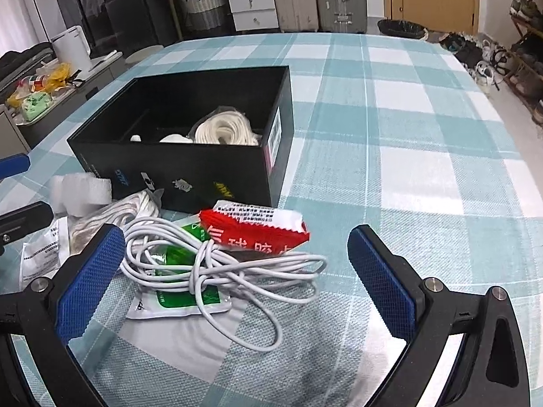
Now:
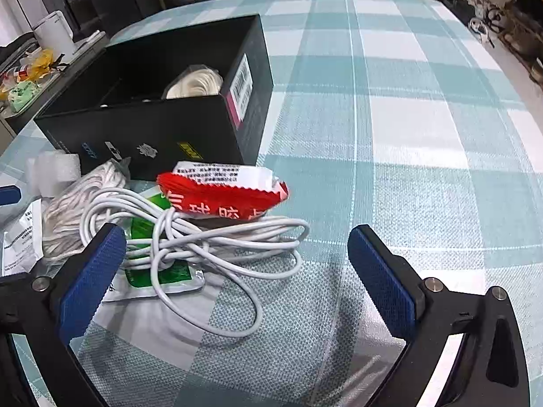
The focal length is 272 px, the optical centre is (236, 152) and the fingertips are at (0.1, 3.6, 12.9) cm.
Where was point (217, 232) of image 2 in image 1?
[253, 263]
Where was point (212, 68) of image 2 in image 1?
[240, 111]
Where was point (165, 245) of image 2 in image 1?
[204, 272]
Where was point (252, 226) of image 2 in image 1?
[281, 260]
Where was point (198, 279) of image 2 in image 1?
[226, 303]
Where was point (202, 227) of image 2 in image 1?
[238, 259]
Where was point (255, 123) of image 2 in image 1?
[279, 167]
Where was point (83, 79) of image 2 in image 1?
[113, 108]
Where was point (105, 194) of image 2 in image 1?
[142, 222]
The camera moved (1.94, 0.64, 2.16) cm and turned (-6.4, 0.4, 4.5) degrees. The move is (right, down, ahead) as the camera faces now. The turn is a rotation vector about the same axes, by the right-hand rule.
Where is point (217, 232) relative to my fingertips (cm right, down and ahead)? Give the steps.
In image 1: (253, 263)
Lens distortion: small
Corrected for the turn = (253, 263) rotated by (6.4, -0.4, -4.5) degrees = (258, 227)
Disparity in x = 258 − 217 = 41 px
Pixels from centre = 258 − 236 = 22 px
Depth = (focal length × move right − pixels from centre × move ahead) ÷ disparity = (272 × 1.94 − 22 × 2.16) ÷ 41 = (527.68 − 47.52) ÷ 41 = 480.16 ÷ 41 = 11.7 cm
Right of the camera ≈ -0.9 cm
Down from the camera ≈ 3.6 cm
From the fingertips = (right, down, depth) − fingertips = (-0.9, 3.6, 11.7) − (0.1, 3.6, 12.9) = (-1.0, 0.0, -1.2) cm
Between the fingers? yes
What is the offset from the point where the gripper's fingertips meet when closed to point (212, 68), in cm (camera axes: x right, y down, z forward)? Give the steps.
In image 1: (240, 111)
Lens distortion: small
Corrected for the turn = (240, 111) rotated by (6.4, -0.4, -4.5) degrees = (234, 79)
Disparity in x = 234 − 212 = 22 px
Pixels from centre = 234 − 236 = -2 px
Depth = (focal length × move right − pixels from centre × move ahead) ÷ disparity = (272 × 1.94 − (-2) × 2.16) ÷ 22 = (527.68 − (-4.32)) ÷ 22 = 532 ÷ 22 = 24.2 cm
Right of the camera ≈ -2.3 cm
Down from the camera ≈ -7.7 cm
From the fingertips = (right, down, depth) − fingertips = (-2.3, -7.7, 24.2) − (0.1, 3.6, 12.9) = (-2.4, -11.3, 11.3) cm
Between the fingers? no
